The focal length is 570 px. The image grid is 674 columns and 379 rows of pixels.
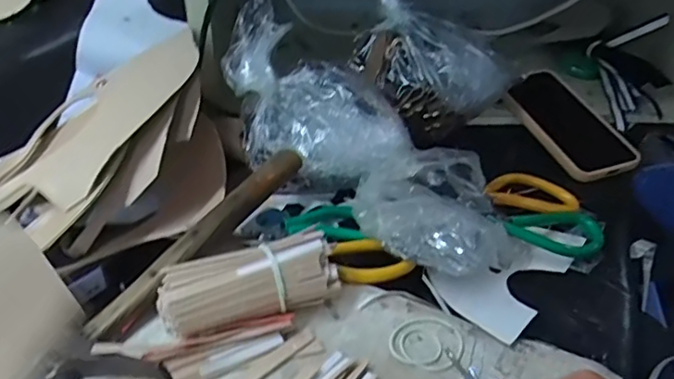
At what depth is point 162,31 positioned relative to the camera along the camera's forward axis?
25.97 inches

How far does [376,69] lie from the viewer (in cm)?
57.8

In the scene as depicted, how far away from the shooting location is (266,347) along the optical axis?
370 mm

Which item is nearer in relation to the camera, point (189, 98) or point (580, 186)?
point (189, 98)

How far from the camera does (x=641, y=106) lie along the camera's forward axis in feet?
2.11

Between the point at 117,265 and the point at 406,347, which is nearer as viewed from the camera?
the point at 406,347

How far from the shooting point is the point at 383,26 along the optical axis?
58.3 centimetres

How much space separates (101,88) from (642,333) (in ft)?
1.59

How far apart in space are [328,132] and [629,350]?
282 mm

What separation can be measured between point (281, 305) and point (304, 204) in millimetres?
154

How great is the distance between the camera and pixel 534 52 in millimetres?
743

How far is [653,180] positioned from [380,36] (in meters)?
0.42

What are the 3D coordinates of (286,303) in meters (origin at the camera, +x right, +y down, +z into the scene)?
(-0.034, 0.076, 0.377)

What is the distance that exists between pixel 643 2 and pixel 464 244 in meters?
0.49

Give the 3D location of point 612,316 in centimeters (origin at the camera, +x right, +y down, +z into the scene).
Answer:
(21.0, 9.7, 43.6)

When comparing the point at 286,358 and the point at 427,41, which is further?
the point at 427,41

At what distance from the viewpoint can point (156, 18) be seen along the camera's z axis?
26.28 inches

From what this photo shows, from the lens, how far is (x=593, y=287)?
0.46 m

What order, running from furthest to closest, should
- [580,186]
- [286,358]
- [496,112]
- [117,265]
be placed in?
1. [496,112]
2. [580,186]
3. [117,265]
4. [286,358]

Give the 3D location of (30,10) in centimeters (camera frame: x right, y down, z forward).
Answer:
(-35.4, -20.6, 65.7)

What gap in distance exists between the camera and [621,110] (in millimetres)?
639

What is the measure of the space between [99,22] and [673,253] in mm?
677

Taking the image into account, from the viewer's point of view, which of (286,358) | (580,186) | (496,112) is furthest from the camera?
(496,112)
